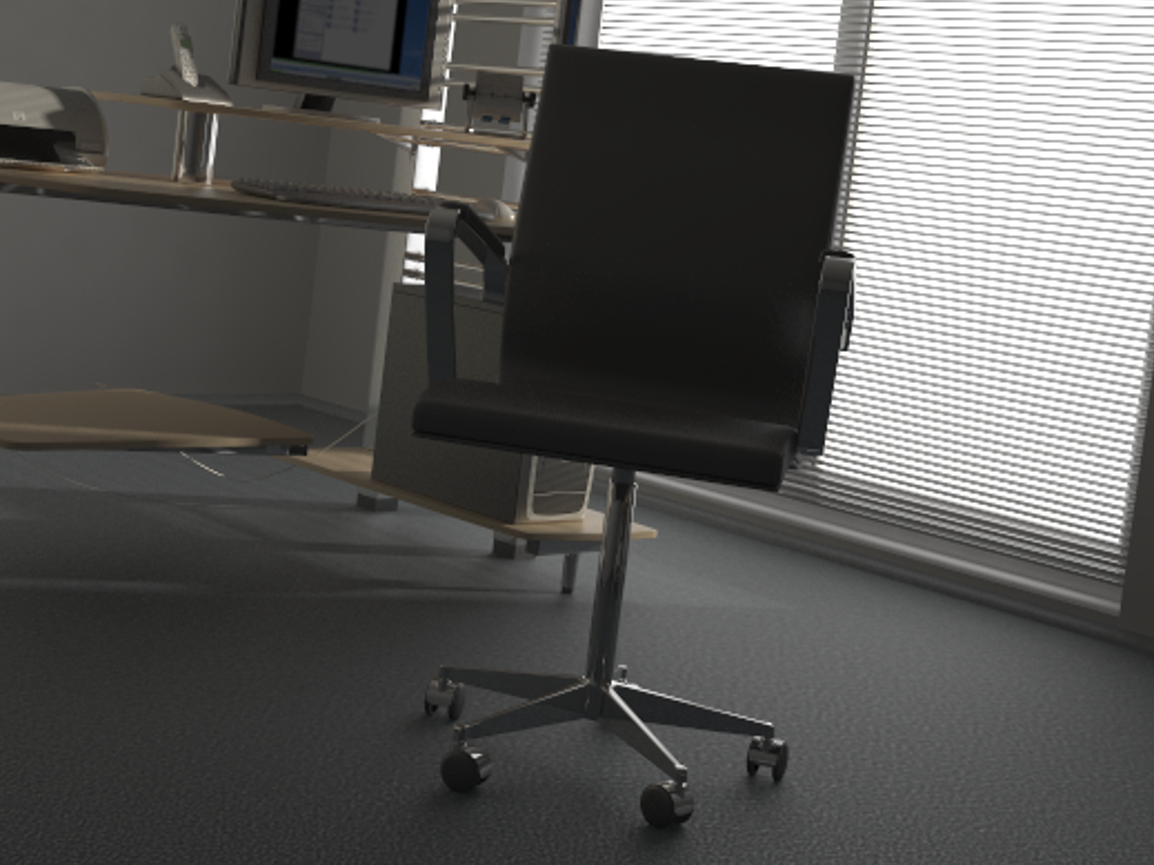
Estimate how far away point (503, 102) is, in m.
4.13
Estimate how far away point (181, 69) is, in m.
3.82
